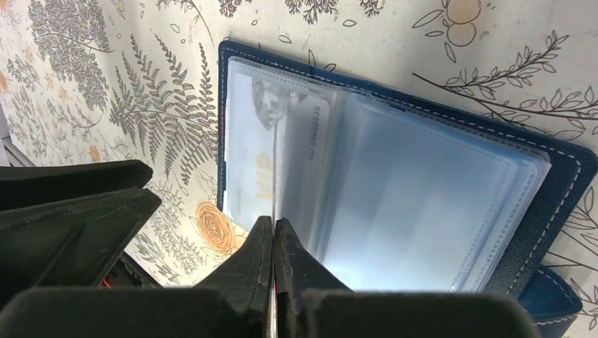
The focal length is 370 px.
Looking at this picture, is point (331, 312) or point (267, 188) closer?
point (331, 312)

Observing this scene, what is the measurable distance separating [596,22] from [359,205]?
0.306 feet

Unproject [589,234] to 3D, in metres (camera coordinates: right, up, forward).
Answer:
(0.090, -0.020, 0.118)

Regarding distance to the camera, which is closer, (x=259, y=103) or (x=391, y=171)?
(x=391, y=171)

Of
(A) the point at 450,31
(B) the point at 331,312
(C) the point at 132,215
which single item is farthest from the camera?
(C) the point at 132,215

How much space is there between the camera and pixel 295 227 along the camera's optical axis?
18.4 cm

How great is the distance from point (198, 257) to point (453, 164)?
0.691ft

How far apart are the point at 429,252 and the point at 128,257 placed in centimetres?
32.9

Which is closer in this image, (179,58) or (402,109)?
(402,109)

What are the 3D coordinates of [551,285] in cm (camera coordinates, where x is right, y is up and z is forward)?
(8.4, -3.9, 12.7)

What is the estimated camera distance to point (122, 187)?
199mm

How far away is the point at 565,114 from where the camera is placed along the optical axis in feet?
0.37

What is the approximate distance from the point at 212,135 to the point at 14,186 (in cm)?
10.6

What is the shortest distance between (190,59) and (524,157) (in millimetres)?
172

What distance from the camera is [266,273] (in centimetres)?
8.8

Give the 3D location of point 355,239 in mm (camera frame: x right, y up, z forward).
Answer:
(25, -31, 164)

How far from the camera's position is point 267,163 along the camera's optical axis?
0.596 feet

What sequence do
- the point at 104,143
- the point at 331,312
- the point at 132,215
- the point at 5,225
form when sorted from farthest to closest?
the point at 104,143, the point at 132,215, the point at 5,225, the point at 331,312

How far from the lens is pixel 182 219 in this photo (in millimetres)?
275

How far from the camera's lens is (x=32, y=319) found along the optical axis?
30mm

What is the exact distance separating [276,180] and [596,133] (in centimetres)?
12.1

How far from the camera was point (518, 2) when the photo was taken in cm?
11.1

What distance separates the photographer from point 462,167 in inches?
4.95
